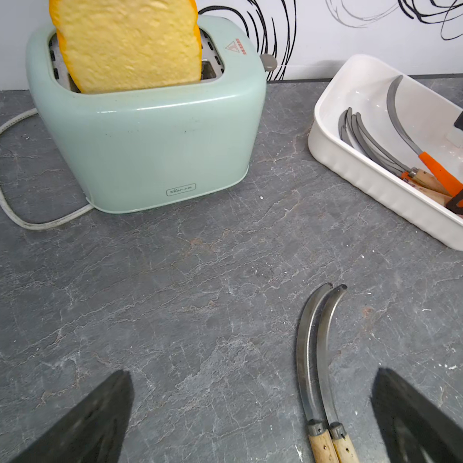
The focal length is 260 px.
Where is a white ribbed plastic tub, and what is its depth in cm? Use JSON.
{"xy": [357, 88], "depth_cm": 53.9}
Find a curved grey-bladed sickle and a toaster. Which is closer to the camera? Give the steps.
Curved grey-bladed sickle: at (305, 338), depth ≈ 33.0 cm
Toaster: at (154, 147), depth ≈ 26.5 cm
Compare the depths: 26.5 < 33.0
Closer: toaster
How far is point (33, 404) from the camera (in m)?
0.260
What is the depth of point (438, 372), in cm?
35.4
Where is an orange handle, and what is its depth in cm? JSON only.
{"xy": [454, 186], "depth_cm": 41.7}
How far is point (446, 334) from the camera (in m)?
0.379
